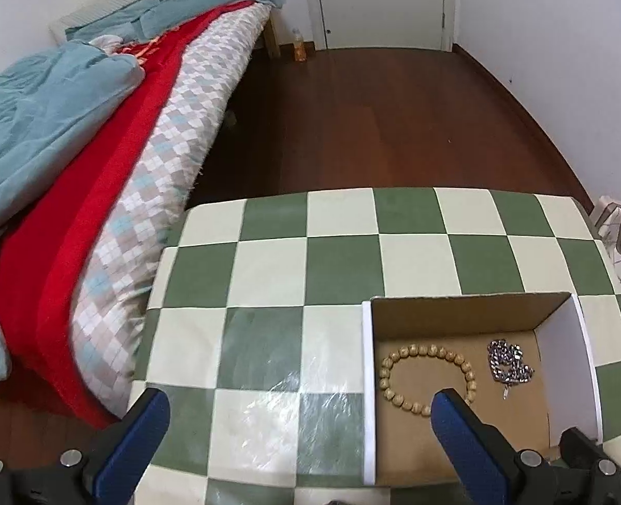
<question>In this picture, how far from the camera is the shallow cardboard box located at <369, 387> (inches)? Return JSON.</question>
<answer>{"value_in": 7.0}</answer>
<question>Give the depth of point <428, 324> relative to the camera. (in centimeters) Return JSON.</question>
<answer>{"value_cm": 23.9}</answer>
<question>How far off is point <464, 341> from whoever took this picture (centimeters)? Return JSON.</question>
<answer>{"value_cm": 25.4}</answer>
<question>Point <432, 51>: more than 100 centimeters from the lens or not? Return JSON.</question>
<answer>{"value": true}</answer>
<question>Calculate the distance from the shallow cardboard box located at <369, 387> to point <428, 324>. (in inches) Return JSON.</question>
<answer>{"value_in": 3.5}</answer>
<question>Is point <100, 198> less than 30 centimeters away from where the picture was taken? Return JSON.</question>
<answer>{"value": false}</answer>
